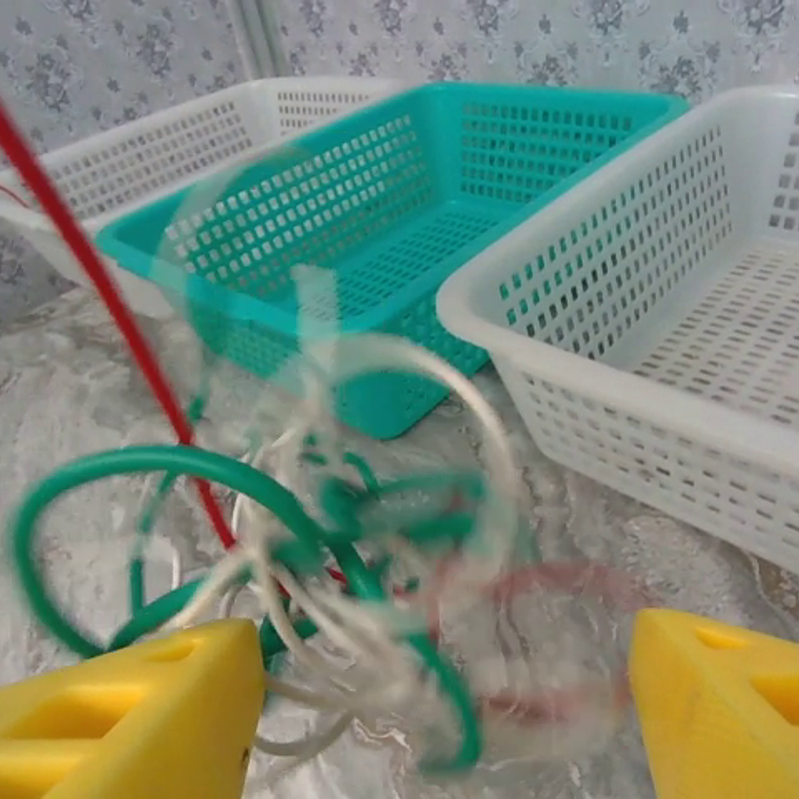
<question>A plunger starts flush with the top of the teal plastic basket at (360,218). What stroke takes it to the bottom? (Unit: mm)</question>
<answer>101</answer>
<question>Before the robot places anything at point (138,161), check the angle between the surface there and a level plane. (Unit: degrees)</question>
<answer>78</answer>
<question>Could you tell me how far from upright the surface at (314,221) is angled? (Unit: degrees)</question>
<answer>11</answer>
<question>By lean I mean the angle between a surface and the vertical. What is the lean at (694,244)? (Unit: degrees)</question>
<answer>14</answer>
